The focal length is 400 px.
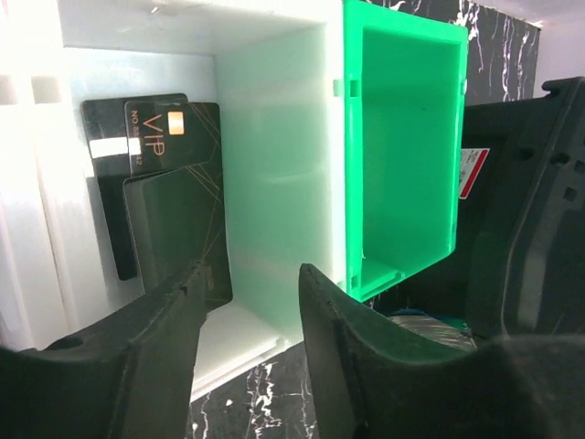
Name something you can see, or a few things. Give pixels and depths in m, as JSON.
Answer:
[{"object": "white open bin", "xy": [277, 165], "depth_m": 0.193}, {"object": "bright green bin", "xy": [405, 137], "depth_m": 0.277}]

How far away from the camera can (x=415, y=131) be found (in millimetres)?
271

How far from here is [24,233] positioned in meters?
0.091

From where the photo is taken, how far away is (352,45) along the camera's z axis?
167mm

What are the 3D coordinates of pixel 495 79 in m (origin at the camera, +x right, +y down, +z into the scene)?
(0.241, -0.167, 0.494)

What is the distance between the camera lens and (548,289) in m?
0.260

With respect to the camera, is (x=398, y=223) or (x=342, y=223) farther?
(x=398, y=223)

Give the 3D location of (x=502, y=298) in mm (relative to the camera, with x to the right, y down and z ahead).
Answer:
(136, 52, 269)

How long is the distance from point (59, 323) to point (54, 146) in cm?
4.7

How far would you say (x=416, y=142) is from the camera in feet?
0.891

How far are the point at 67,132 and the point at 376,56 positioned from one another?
0.181m

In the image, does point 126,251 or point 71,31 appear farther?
point 126,251

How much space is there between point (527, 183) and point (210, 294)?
229 millimetres

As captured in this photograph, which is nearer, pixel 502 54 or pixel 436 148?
pixel 436 148

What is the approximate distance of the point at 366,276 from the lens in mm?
284

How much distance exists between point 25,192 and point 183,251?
0.400 feet

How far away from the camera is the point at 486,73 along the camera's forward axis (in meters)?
0.475

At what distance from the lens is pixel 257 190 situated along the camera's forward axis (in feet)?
0.678
